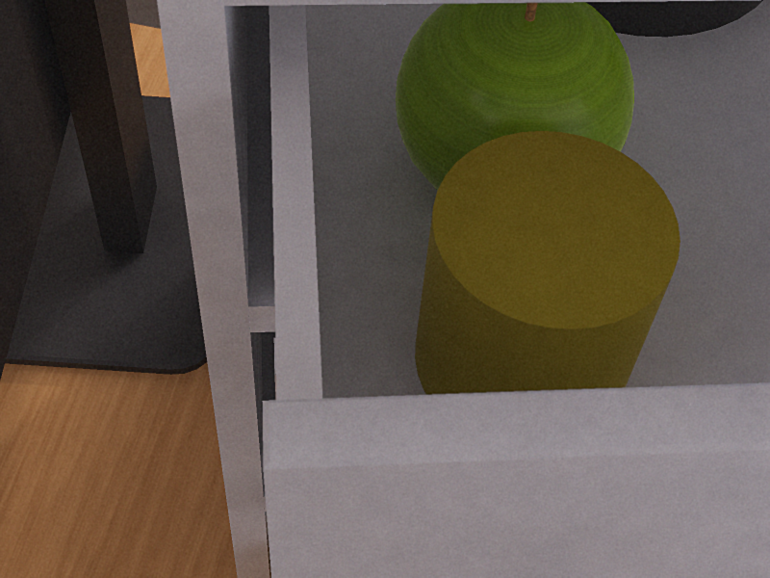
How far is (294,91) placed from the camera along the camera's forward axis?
255 mm

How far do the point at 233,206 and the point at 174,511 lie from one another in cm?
43.3

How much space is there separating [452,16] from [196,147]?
81 millimetres

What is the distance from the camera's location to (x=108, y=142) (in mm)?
688

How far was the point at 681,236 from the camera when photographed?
0.342 metres

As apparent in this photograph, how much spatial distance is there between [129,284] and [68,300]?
0.038 metres

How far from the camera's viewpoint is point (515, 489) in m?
0.198

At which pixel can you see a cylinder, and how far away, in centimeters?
[542,267], 26.4 centimeters

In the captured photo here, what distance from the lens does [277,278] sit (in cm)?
22.8

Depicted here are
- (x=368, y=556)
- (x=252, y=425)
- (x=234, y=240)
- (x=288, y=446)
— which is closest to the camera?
(x=288, y=446)

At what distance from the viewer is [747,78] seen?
379 mm

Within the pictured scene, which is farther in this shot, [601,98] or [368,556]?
[601,98]

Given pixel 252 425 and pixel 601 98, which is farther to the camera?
pixel 252 425

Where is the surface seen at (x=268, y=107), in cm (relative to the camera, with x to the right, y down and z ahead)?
(-3.5, -5.5, 36.7)

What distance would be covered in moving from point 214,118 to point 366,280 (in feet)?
0.263

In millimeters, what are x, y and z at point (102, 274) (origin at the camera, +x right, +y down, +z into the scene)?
(-178, -9, 765)

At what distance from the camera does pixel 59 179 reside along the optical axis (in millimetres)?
806

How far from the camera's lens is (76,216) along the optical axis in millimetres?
790
